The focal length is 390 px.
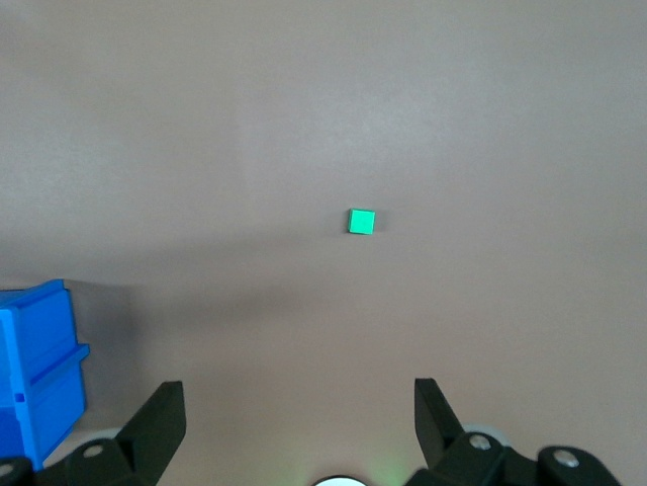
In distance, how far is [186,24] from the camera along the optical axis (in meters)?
0.576

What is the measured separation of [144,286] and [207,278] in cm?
10.8

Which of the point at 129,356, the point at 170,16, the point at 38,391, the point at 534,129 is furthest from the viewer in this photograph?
the point at 129,356

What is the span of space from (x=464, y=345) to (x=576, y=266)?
23.2 cm

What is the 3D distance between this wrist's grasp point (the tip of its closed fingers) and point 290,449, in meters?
0.637

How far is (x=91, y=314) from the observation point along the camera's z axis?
2.160ft

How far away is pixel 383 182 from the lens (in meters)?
0.630

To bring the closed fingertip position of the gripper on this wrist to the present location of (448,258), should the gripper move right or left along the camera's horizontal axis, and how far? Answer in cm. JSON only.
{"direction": "right", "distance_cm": 21.6}

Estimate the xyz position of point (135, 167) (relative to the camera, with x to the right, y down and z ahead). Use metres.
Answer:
(-0.300, -0.122, 0.615)

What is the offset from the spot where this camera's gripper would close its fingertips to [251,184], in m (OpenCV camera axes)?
(-0.109, -0.155, 0.462)

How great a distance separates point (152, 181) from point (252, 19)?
291mm

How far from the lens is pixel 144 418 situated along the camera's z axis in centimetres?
12.0

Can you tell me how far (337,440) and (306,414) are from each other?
77 millimetres

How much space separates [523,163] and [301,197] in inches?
14.22

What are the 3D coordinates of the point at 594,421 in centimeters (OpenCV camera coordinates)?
(49.8, 32.8, 71.7)

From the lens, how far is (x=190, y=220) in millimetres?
634

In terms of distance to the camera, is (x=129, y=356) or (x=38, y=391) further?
(x=129, y=356)

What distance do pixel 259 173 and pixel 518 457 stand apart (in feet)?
1.860

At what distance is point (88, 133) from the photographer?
0.601 meters

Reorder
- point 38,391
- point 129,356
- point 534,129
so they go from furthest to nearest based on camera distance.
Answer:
point 129,356 > point 534,129 > point 38,391

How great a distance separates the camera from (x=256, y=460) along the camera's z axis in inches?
28.27

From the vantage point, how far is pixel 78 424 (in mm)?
694

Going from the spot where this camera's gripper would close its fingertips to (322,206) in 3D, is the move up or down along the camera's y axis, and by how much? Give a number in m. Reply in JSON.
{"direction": "up", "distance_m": 0.122}

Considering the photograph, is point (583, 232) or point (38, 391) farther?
point (583, 232)

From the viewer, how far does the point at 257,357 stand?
68.1cm

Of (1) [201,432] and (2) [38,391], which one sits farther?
(1) [201,432]

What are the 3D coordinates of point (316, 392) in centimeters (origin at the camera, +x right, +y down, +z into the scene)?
(-1.6, 26.3, 69.5)
